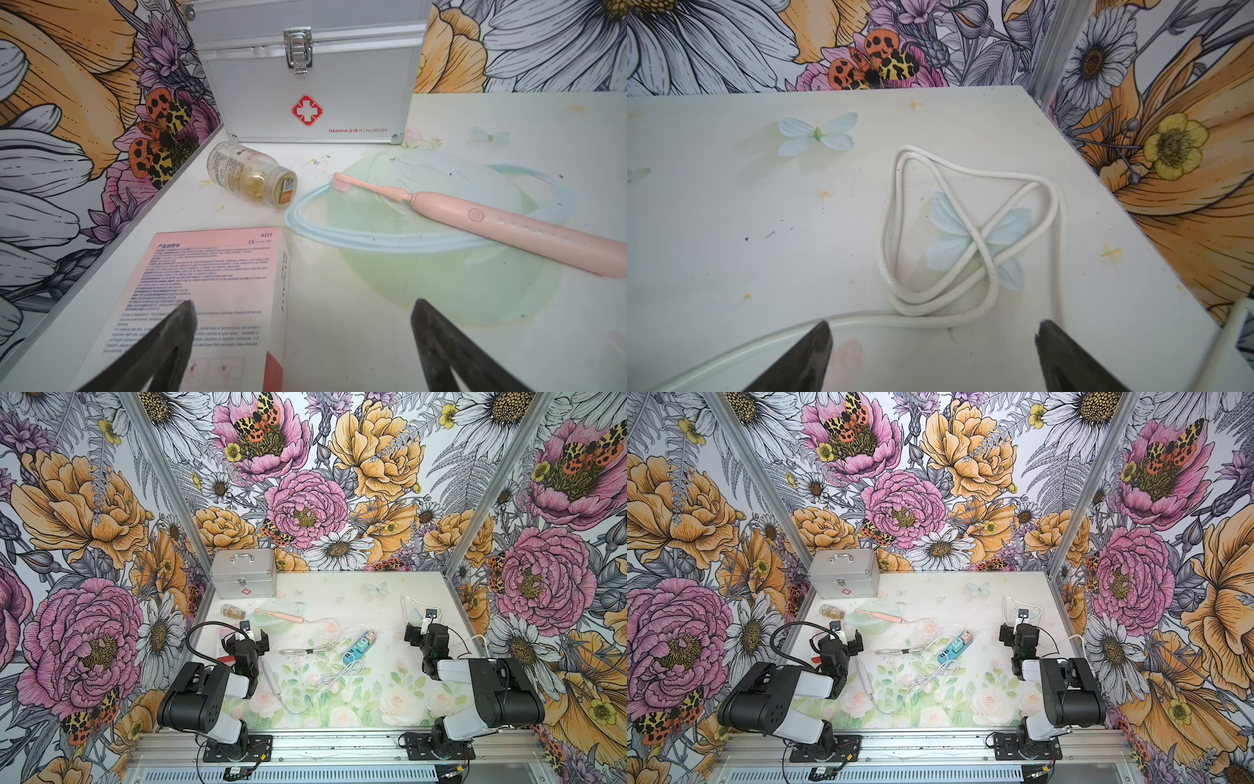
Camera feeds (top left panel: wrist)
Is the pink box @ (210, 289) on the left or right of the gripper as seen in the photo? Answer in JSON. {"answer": "left"}
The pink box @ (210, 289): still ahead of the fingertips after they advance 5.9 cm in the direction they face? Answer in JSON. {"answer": false}
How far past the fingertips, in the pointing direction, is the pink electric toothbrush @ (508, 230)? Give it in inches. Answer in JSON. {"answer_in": 3.0}
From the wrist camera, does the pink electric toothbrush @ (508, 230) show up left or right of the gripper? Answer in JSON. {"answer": "right"}
